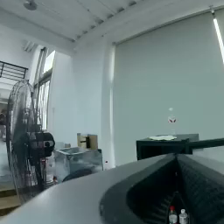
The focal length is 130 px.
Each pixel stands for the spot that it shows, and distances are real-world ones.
I want to know how far pixel (x=85, y=50) is from pixel (x=72, y=86).
0.84 metres
I want to know how far pixel (x=200, y=120) is from pixel (x=210, y=121).
0.13 metres
I want to know how far pixel (x=65, y=97) is from pixel (x=121, y=107).
1.70 metres
I need to know: is pixel (x=114, y=37) over 4 metres from the camera? (yes/no)
No
What's the distance from my viewpoint to pixel (x=200, y=120)?
1.28 metres
Depth of pixel (x=121, y=107) from the viewer?
2.23 metres
